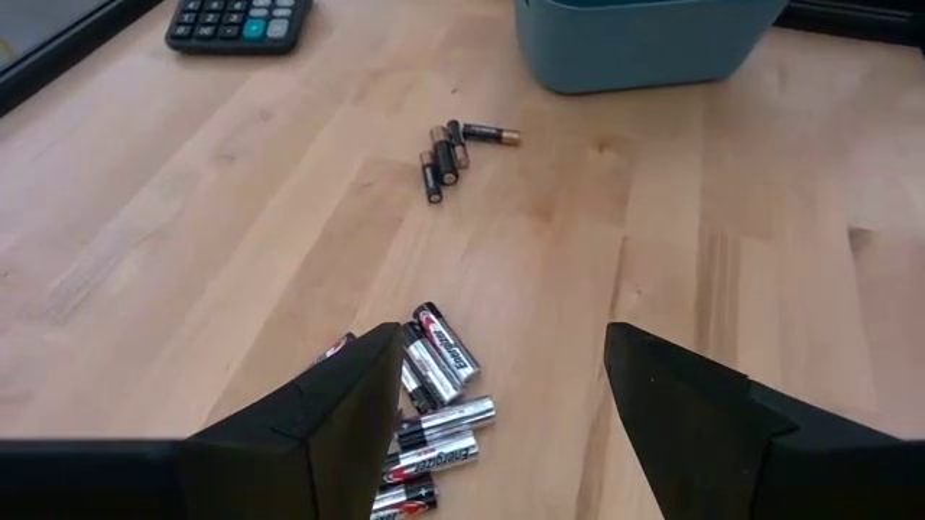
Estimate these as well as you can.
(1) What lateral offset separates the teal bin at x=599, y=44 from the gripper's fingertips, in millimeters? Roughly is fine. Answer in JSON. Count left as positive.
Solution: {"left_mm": -87}
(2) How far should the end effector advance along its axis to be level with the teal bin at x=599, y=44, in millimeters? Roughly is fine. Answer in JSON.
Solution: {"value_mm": 285}
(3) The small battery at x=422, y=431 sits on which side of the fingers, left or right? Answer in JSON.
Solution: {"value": "left"}
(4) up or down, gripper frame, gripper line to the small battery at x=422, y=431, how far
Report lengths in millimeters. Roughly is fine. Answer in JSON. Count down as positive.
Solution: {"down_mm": 97}
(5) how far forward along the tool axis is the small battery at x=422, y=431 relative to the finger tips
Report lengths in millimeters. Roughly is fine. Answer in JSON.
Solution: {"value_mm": 89}
